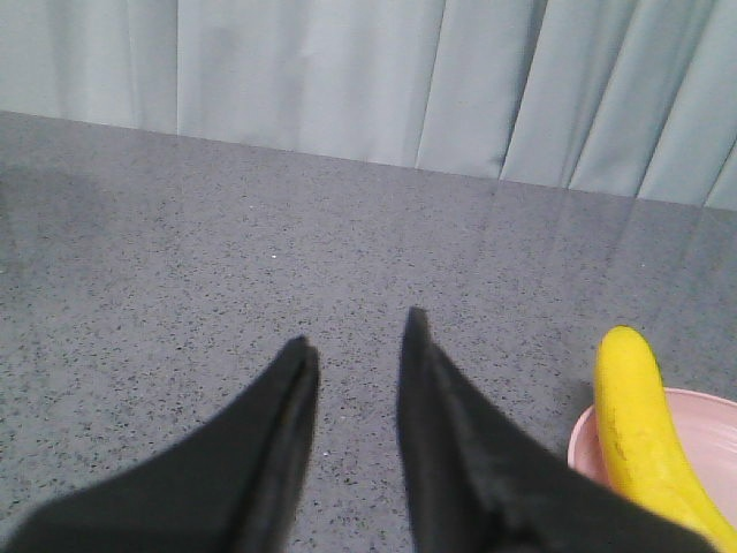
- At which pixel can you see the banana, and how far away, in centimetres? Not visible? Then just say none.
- column 633, row 416, 31.1 cm
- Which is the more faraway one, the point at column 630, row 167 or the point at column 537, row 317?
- The point at column 630, row 167.
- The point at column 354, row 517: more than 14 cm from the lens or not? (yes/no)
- Yes.
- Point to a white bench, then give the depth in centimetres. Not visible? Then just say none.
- none
